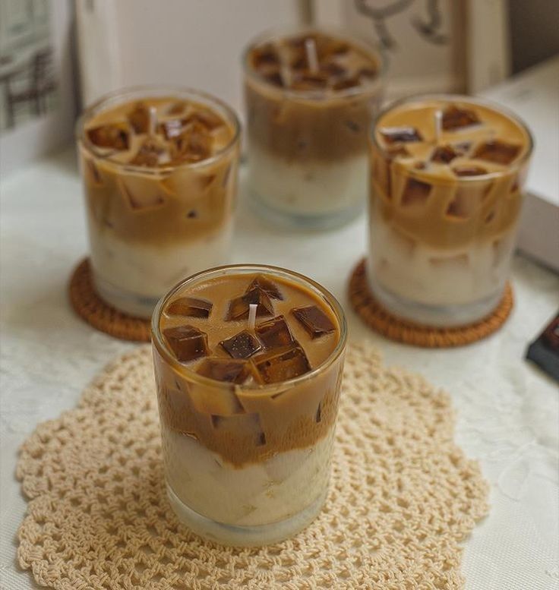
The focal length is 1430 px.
**Question:** Would you mind estimating how wide the coffee-scented candle in glass @ 247,399 is?
**Answer:** Roughly 72 mm.

**Question:** Need the cream crochet doily @ 340,550's length.
**Answer:** close to 201 mm

**Question:** The glass rim @ 248,268 from the coffee-scented candle in glass @ 247,399, distance?
**Answer:** My estimate is 80 mm.

**Question:** Find the distance between the cream crochet doily @ 340,550 and the camera.
**Answer:** Approximately 610 mm.

